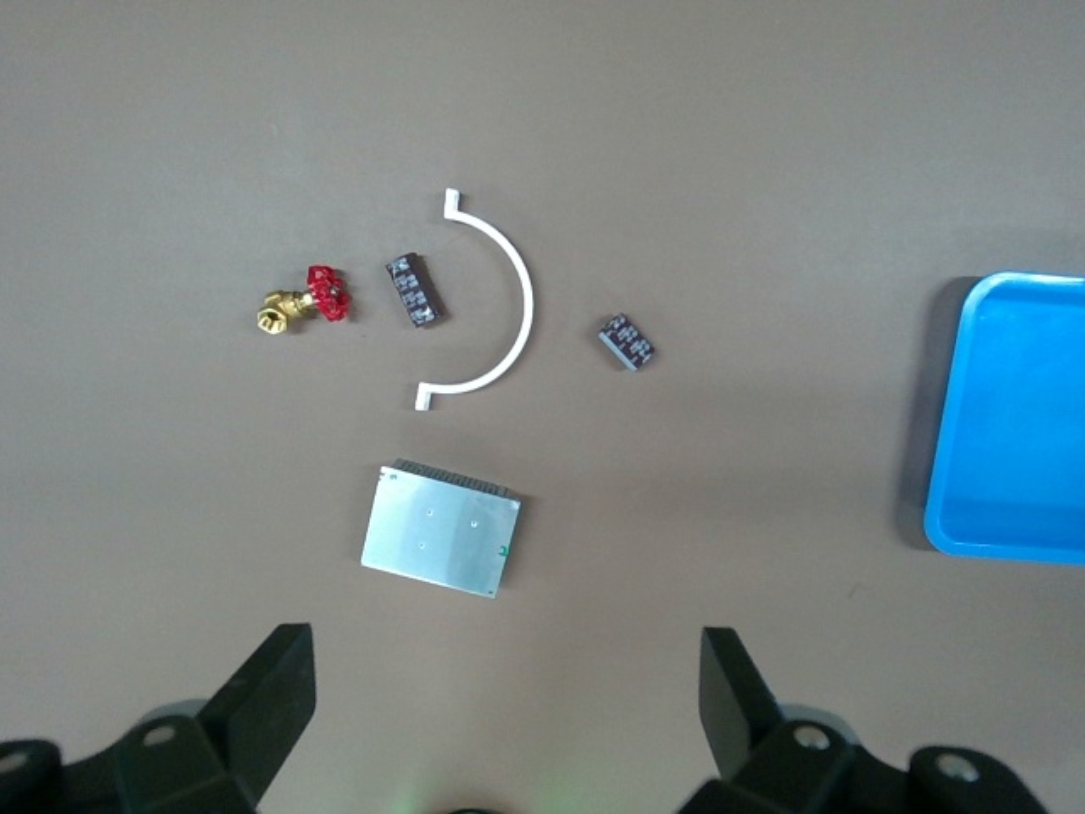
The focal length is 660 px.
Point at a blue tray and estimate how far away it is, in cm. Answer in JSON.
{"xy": [1007, 479], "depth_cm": 63.2}
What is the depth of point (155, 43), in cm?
56.7
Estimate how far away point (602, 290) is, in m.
0.603
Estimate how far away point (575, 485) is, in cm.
63.4
